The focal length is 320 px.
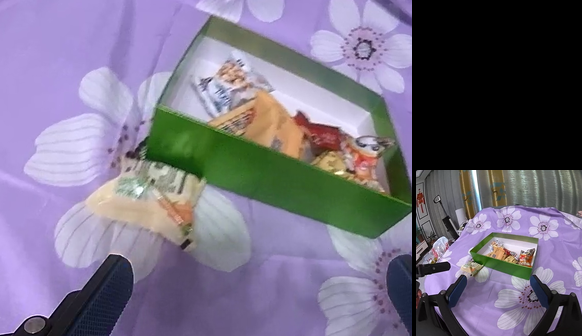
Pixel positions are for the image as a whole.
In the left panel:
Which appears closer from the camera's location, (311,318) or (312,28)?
(311,318)

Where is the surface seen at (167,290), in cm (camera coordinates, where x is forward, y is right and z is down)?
(22.2, -3.1, 8.9)

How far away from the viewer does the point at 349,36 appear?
21.52 inches

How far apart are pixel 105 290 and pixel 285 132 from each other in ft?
0.773

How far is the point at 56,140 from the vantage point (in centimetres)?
26.8

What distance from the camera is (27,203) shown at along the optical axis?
0.224 metres

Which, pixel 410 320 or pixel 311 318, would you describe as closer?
pixel 410 320

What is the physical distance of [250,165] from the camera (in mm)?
266

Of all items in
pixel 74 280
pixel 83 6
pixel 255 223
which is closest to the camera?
pixel 74 280

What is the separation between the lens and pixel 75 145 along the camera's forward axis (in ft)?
0.886

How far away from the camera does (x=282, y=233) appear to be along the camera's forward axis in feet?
0.932

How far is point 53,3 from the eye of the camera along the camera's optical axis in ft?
1.250

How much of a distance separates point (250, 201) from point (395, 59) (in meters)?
0.499

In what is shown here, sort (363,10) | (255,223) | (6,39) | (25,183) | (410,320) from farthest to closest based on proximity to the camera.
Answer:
1. (363,10)
2. (6,39)
3. (255,223)
4. (25,183)
5. (410,320)

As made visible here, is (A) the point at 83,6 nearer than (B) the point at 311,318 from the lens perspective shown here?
No

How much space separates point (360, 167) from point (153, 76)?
25.7 cm

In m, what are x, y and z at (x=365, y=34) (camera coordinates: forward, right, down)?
(0.542, 0.314, -0.273)

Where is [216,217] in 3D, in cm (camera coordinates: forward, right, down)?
(27.7, 0.9, 4.3)

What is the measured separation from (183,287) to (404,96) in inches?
23.00

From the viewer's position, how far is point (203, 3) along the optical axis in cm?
54.3

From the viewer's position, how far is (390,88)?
21.75 inches

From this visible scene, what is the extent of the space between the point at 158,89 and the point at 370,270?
30.1 centimetres

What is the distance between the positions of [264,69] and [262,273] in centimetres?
26.6
